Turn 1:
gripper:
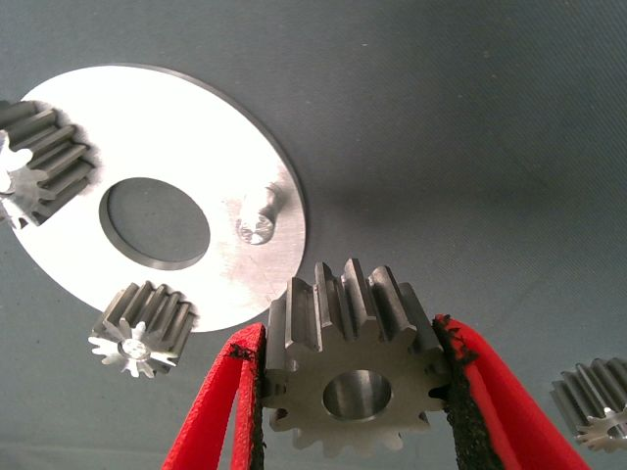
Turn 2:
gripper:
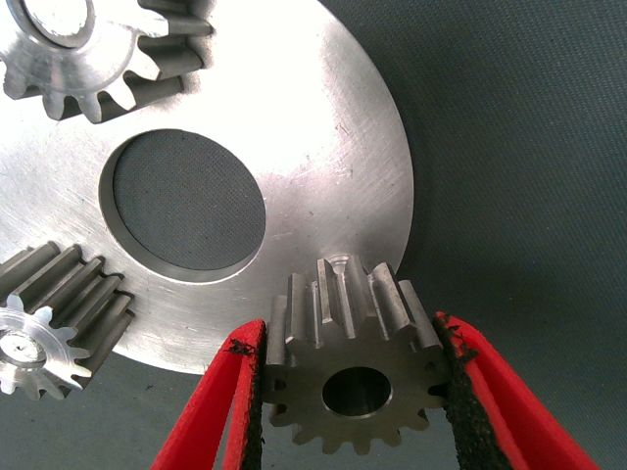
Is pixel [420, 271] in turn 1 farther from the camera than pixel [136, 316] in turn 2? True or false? True.
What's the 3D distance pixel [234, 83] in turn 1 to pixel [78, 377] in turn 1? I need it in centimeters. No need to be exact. 22
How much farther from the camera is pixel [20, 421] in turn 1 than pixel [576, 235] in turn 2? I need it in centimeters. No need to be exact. 15
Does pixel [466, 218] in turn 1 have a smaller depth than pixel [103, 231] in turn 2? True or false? False.
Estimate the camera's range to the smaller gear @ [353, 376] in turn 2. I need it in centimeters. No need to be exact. 9
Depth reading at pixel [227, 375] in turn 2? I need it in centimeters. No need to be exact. 7
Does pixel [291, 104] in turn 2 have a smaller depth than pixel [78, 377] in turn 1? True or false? True.
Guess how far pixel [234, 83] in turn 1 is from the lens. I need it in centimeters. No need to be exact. 14
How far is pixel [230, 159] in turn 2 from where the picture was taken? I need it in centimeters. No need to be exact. 11
